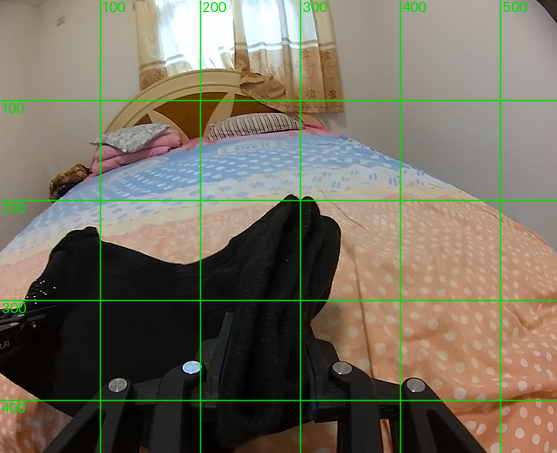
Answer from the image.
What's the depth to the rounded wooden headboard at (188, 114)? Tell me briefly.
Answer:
1.62 metres or so.
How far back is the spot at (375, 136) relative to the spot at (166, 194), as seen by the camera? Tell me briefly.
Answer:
Close to 1.28 metres.
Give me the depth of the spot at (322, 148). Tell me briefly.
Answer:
The depth is 0.90 metres.
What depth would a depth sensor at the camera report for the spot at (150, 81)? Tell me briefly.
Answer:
1.47 metres or so.
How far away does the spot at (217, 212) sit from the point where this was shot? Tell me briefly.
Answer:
The camera is 0.45 metres from the spot at (217, 212).
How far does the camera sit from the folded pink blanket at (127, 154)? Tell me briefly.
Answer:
I'd say 1.24 metres.
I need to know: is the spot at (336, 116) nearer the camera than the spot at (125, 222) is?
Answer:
no
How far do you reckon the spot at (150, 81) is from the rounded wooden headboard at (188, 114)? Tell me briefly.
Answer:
Roughly 0.44 metres.
